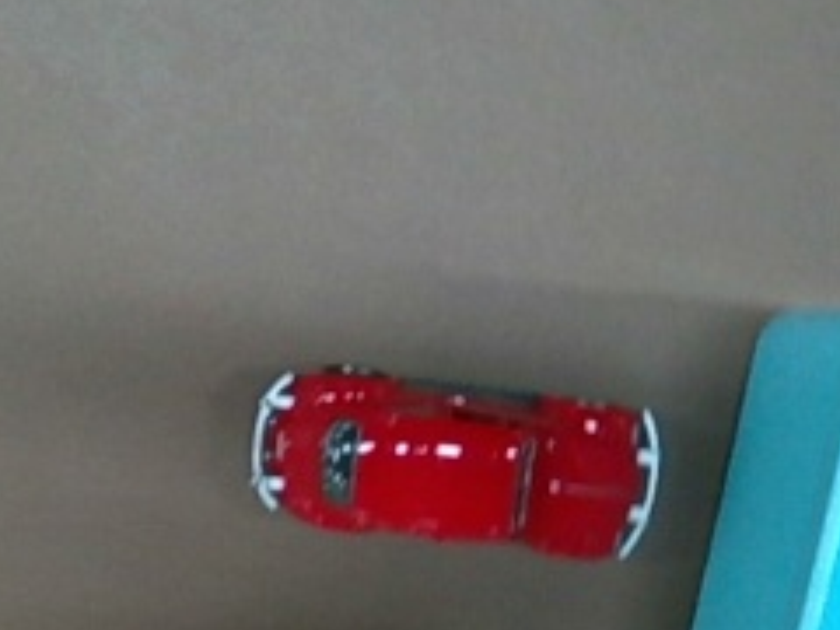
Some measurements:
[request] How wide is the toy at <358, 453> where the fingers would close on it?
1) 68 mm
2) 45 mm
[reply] 2
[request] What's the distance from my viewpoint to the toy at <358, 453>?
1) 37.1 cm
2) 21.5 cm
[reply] 1
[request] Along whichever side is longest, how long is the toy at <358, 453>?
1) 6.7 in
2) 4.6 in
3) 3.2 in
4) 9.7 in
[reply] 2
